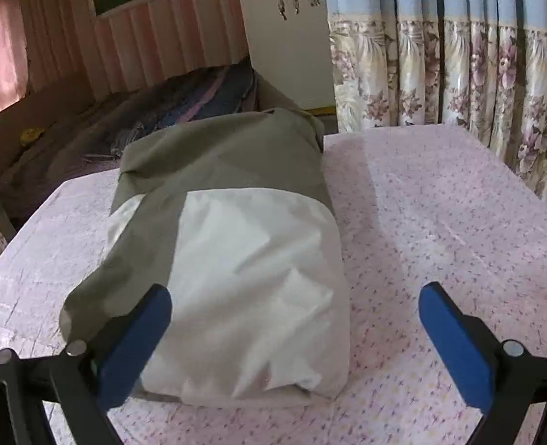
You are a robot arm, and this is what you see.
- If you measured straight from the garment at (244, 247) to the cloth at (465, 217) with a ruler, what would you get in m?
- Around 0.28 meters
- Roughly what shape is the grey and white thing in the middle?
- Roughly rectangular, with uneven edges
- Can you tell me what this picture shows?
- A folded grey and white piece of fabric lies on a surface with a small purplish pattern, between two blue-padded gripper fingers, with curtains and a dark pile of fabric behind.
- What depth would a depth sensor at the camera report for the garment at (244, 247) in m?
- Around 0.24 meters
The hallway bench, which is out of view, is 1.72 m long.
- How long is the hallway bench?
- 1.72 m
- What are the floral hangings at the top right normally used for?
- Covering a window
